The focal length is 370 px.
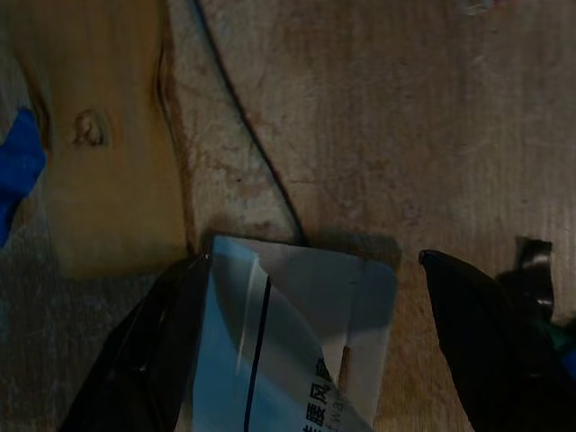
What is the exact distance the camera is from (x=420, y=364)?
0.11 metres

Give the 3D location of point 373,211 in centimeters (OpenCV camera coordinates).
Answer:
(2.6, 0.0, 11.3)

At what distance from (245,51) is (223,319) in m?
0.08

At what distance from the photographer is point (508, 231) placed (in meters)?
0.11

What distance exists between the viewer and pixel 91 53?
10.0 cm

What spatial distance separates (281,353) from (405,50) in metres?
0.10

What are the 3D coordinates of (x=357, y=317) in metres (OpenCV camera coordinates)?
(0.021, 0.033, 0.113)

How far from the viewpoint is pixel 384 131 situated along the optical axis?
11.1 centimetres

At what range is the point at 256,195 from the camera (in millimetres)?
114

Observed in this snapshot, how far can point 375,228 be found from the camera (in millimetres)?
113

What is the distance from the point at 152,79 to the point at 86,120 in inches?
0.85

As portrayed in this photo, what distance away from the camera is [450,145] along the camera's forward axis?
0.361 ft

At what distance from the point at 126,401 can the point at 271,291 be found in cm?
5.4

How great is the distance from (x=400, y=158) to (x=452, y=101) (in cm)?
2.2

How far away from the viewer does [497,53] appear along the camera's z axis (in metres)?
0.10

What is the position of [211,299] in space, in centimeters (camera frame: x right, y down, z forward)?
(-2.3, 2.7, 11.0)

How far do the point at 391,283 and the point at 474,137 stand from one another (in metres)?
0.05

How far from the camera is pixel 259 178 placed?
0.373 ft
